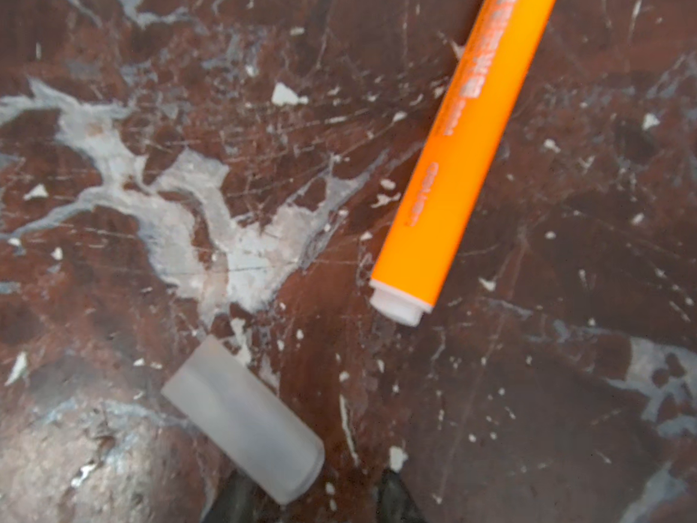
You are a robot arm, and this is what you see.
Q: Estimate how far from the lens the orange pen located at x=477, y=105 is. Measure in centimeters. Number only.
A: 9.3
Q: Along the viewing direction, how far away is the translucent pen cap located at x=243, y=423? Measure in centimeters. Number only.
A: 9.6
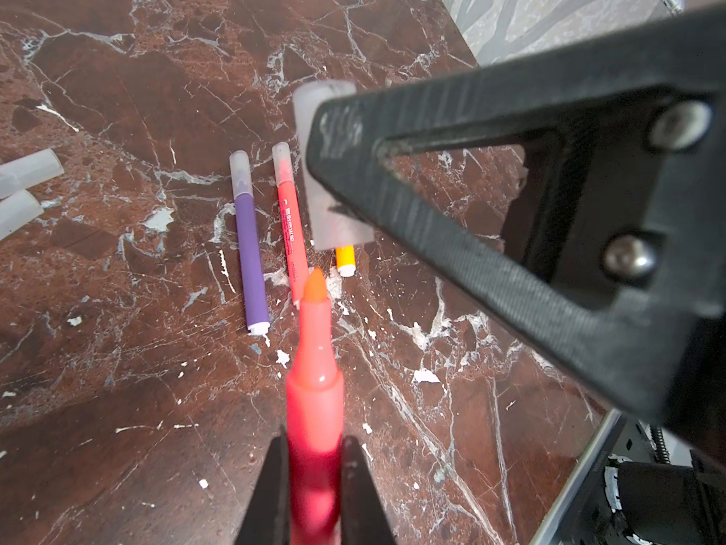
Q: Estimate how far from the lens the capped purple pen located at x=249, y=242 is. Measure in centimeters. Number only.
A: 23.6
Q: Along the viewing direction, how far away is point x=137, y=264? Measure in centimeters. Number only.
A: 19.9
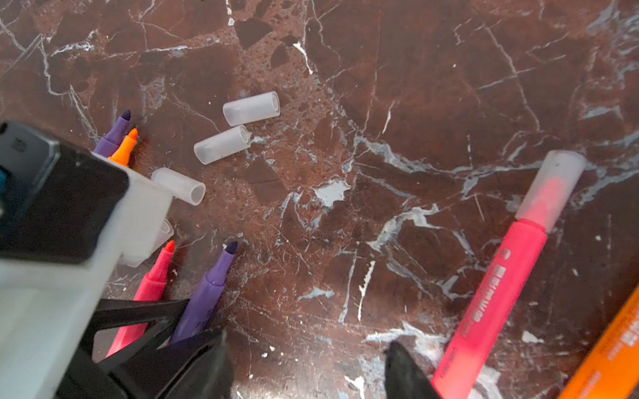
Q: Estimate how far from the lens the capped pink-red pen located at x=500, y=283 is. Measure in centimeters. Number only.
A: 15.1
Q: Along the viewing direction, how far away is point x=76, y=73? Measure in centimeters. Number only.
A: 26.1
